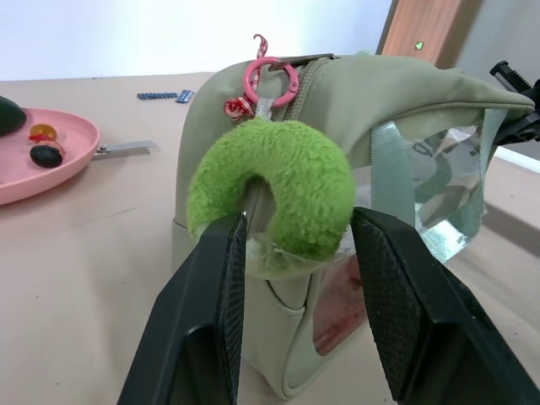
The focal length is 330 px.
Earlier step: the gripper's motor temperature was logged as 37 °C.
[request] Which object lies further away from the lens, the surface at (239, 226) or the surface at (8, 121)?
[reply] surface at (8, 121)
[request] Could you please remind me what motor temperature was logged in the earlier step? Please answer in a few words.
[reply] 37 °C
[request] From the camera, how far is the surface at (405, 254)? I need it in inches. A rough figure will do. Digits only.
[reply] 3
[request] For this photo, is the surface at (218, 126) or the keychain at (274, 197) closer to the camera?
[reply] keychain at (274, 197)
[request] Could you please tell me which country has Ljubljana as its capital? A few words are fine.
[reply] Slovenia
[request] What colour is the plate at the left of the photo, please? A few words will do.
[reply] Pink
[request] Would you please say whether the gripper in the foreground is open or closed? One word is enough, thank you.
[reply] Open
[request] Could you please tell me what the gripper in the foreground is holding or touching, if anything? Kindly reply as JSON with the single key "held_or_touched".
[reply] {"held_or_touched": "curved plush keychain"}
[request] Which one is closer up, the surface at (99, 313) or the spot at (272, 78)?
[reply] spot at (272, 78)
